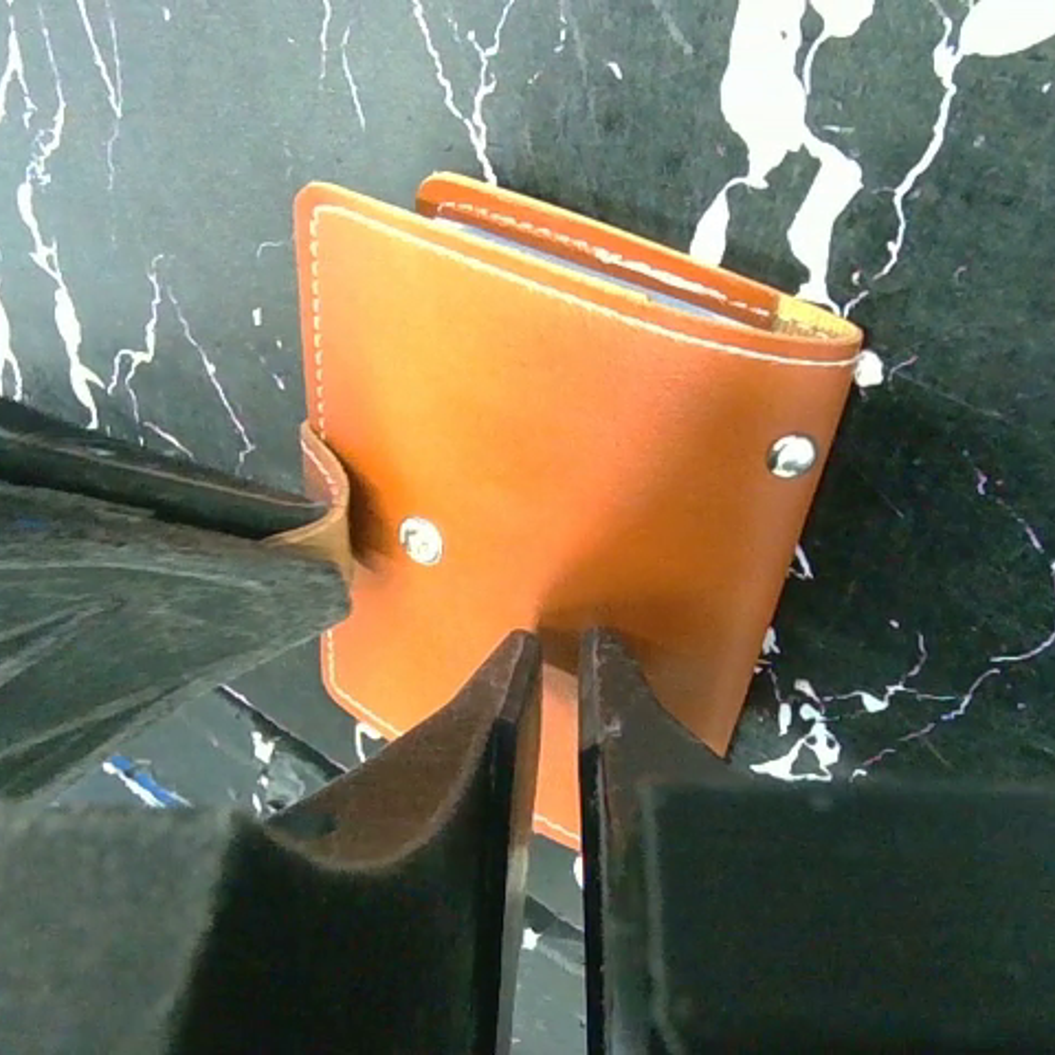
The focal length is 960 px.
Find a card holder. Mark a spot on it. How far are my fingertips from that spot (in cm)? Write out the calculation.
Where the fingertips would meet: pixel (555, 650), depth: about 14.9 cm
Card holder: pixel (574, 394), depth: about 12.9 cm
Forward = object depth - fingertip depth = 12.9 - 14.9 = -2.0 cm
Right of the fingertips: about 0.4 cm
Down from the fingertips: about -3.7 cm
Distance = sqrt(forward^2 + right^2 + down^2) = sqrt((-2.0)^2 + 0.4^2 + (-3.7)^2) = 4.2 cm
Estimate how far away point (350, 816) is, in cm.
7.4
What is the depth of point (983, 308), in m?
0.112
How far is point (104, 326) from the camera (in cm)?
21.5
